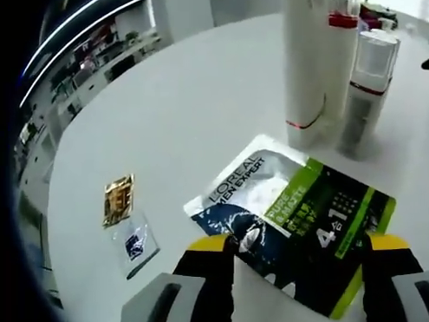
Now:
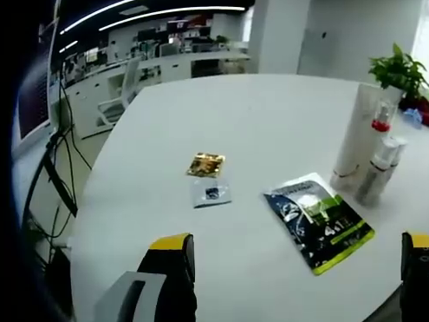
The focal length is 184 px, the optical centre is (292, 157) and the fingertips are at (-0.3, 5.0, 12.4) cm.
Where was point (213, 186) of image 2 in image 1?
[130, 234]
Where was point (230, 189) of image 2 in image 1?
[151, 228]
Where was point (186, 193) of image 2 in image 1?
[113, 260]
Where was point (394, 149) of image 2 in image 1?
[394, 48]
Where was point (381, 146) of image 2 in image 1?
[366, 48]
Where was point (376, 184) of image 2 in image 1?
[371, 119]
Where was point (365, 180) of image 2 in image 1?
[349, 118]
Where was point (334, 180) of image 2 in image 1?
[295, 136]
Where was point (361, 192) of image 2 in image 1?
[348, 140]
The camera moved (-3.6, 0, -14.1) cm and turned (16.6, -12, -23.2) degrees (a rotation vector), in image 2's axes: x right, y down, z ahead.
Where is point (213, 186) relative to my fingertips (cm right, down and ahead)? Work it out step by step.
Same point in image 1: (130, 234)
Lens distortion: too large to triangulate
Estimated depth ~ 28.1 cm
Right of the camera ~ -13.2 cm
Down from the camera ~ 4.8 cm
Offset = (right, down, depth) - fingertips = (-13.2, 4.8, 28.1) - (-0.3, 5.0, 12.4) = (-12.9, -0.2, 15.7) cm
Would closing now pinch that exact spot? no
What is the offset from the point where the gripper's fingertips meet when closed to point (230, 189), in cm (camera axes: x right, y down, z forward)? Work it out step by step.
Same point in image 1: (151, 228)
Lens distortion: too large to triangulate
Estimated depth ~ 28.4 cm
Right of the camera ~ -10.1 cm
Down from the camera ~ 5.2 cm
Offset = (right, down, depth) - fingertips = (-10.1, 5.2, 28.4) - (-0.3, 5.0, 12.4) = (-9.8, 0.2, 16.0) cm
Would closing now pinch that exact spot? no
